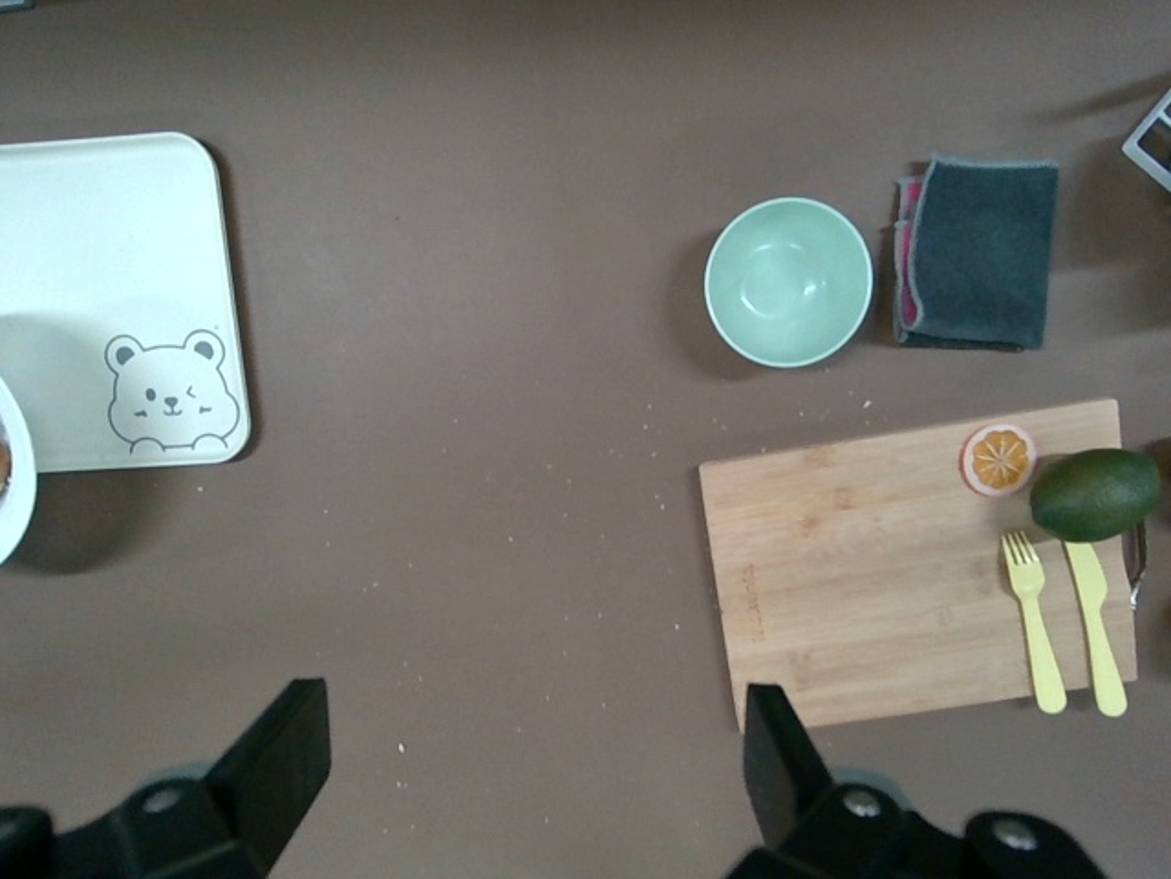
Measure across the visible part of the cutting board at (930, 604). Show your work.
Physical size ≈ 23.5 cm
Edges: (907, 433), (945, 706)
Size in pixels = √((945 - 907)² + (706 - 433)²) = 276 px
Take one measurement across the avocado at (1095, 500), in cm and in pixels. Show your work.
Physical size ≈ 6.7 cm
Edges: (1095, 449), (1095, 541)
Size in pixels = 541 - 449 = 92 px
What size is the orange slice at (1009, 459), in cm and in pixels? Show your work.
Physical size ≈ 5.8 cm
Edges: (961, 459), (1036, 459)
Size in pixels = 1036 - 961 = 75 px
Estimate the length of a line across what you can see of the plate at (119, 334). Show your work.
Physical size ≈ 27.1 cm
Edges: (104, 137), (130, 466)
Size in pixels = √((130 - 104)² + (466 - 137)²) = 330 px
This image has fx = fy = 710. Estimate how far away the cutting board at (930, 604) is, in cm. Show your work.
Depth = focal length · physical size / size in pixels = 710 · 23.5 / 276 = 60.5 cm
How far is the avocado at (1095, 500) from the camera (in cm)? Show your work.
Depth = focal length · physical size / size in pixels = 710 · 6.7 / 92 = 51.7 cm
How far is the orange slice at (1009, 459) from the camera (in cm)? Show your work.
Depth = focal length · physical size / size in pixels = 710 · 5.8 / 75 = 54.9 cm
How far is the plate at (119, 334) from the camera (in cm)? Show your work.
Depth = focal length · physical size / size in pixels = 710 · 27.1 / 330 = 58.3 cm
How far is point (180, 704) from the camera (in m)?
0.640
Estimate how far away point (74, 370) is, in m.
0.599
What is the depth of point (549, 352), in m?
0.579
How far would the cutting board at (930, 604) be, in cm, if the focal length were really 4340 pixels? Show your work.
Depth = focal length · physical size / size in pixels = 4340 · 23.5 / 276 = 369.5 cm
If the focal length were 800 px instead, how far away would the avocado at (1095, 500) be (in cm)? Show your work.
Depth = focal length · physical size / size in pixels = 800 · 6.7 / 92 = 58.3 cm
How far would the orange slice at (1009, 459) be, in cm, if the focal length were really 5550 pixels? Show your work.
Depth = focal length · physical size / size in pixels = 5550 · 5.8 / 75 = 429.2 cm
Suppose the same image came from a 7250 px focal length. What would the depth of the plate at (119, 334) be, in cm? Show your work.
Depth = focal length · physical size / size in pixels = 7250 · 27.1 / 330 = 595.4 cm
